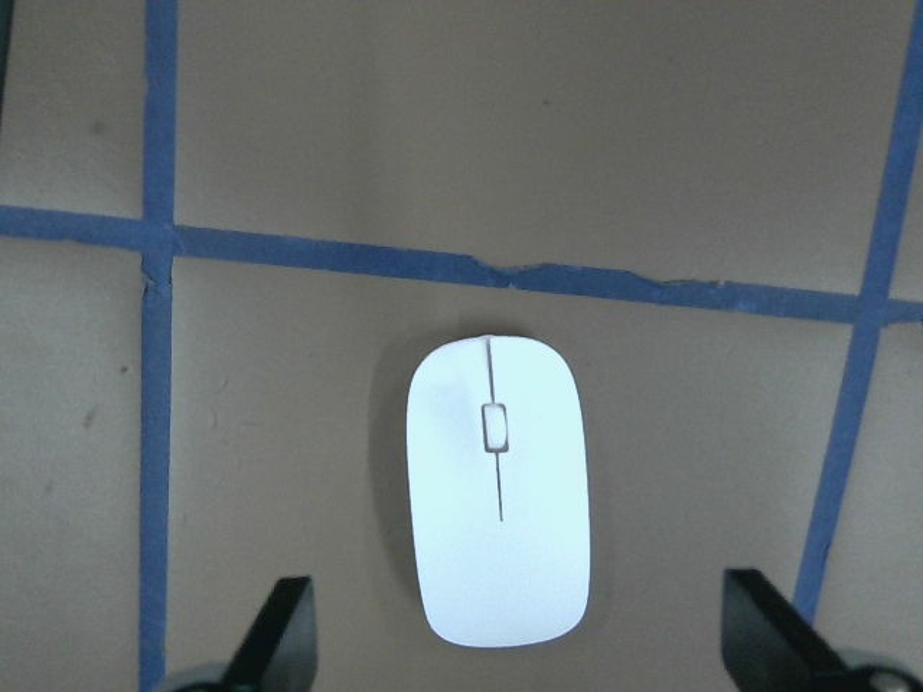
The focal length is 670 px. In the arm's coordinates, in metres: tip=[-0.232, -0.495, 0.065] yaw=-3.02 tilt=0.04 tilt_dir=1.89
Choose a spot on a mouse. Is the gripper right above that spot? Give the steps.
Mouse: at (495, 418)
Where the gripper would land: (500, 503)
Offset right in the image ≈ -0.002 m
Offset up in the image ≈ 0.027 m
Image right, in the arm's axes = (cos(yaw), sin(yaw)) = (cos(-3.02), sin(-3.02)) = (-0.993, -0.121)
Image up, in the arm's axes = (-sin(yaw), cos(yaw)) = (0.121, -0.993)
Move = offset right × image right + offset up × image up = -0.002 × (-0.993, -0.121) + 0.027 × (0.121, -0.993) = (0.005, -0.027) m
Target = tip + move = (-0.232, -0.495) + (0.005, -0.027) = (-0.227, -0.522) m
Distance to move = √(0.005² + (-0.027)²) = 0.027 m
Lined up (within 0.02 m)? 0.027 ≥ 0.02, so no
